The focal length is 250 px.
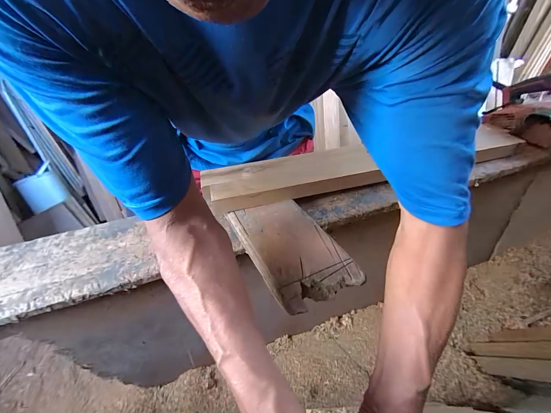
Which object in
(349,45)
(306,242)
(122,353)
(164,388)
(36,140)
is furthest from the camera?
(36,140)

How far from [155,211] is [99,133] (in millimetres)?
91

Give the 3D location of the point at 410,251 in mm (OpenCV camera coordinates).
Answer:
(159, 53, 295)

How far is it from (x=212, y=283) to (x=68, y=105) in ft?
0.635

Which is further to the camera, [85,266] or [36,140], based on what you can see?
[36,140]

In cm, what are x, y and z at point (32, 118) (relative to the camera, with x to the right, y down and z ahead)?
(-124.1, -44.9, 128.7)

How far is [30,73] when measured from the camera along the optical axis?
17.7cm

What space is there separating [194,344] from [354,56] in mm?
741

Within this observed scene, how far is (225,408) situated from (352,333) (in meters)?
0.409

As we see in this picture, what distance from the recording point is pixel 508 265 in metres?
0.786

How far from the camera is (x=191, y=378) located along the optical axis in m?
0.731

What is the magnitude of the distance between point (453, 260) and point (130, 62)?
36.0 centimetres

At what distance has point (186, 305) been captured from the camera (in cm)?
25.2

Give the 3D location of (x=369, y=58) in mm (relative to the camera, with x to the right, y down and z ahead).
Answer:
(86, -135, 230)

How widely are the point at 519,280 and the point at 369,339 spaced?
18.87 inches

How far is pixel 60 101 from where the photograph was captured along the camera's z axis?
19.6 cm

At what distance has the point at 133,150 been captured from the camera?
23.0 centimetres

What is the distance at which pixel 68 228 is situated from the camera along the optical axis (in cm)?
120.2

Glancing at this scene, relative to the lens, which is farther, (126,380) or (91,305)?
(126,380)

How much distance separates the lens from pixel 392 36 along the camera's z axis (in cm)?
20.3

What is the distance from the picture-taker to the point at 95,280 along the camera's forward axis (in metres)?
0.419

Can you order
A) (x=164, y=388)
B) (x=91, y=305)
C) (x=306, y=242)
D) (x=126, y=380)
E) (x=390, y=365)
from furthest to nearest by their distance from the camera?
(x=164, y=388) > (x=126, y=380) > (x=91, y=305) > (x=306, y=242) > (x=390, y=365)

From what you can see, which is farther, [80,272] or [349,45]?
[80,272]
